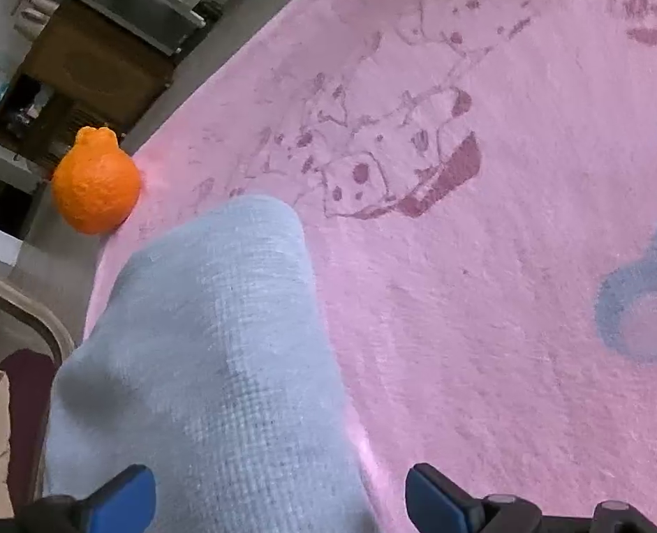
As far as I can tell, point column 462, row 458 is 17 centimetres from the camera.
From where the picture was taken, point column 100, row 122 is about 216 centimetres away.
The estimated depth of point column 408, row 70 from the camera is 30 centimetres.
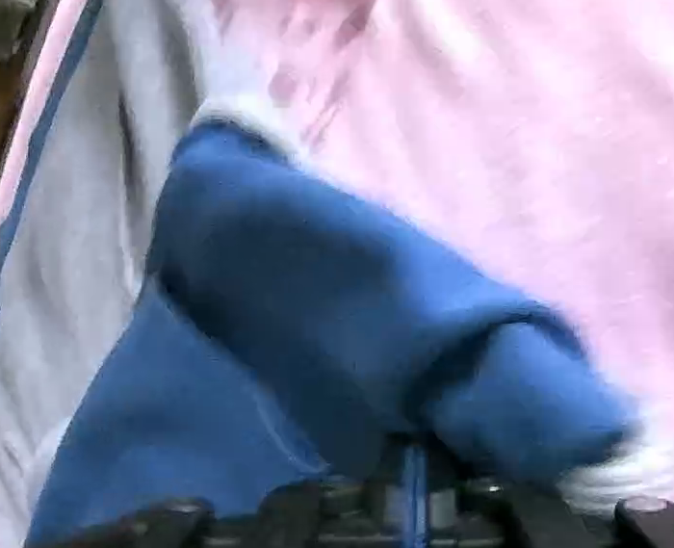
As far as I can tell, point column 262, row 456 is 20 centimetres from the camera.
From where the picture was taken, point column 159, row 49 is about 30 centimetres away.
The estimated depth of point column 476, row 121 from the camera is 18 centimetres.
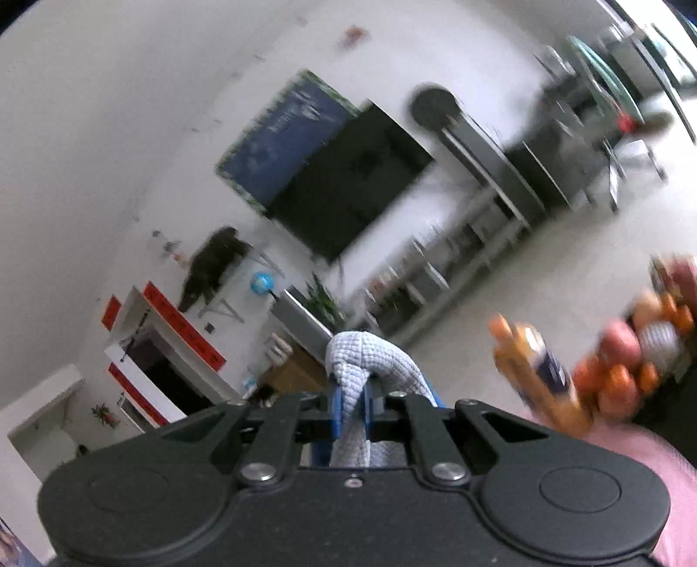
As far as I can tell, point column 146, row 180 is 227 centimetres from the camera.
From where the picture was taken, point column 346, row 45 is about 195 centimetres away.
The estimated depth of point column 309, row 147 from the camera is 221 centimetres.
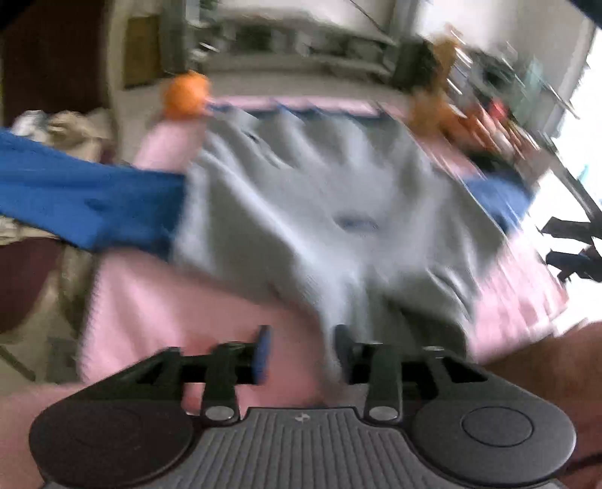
As far as I can tell, point column 410, row 222 is 35 centimetres from the camera.
From where the picture was taken, point column 335, row 87 is about 172 centimetres away.
The estimated depth of point column 171, row 269 from the camera is 27 centimetres.
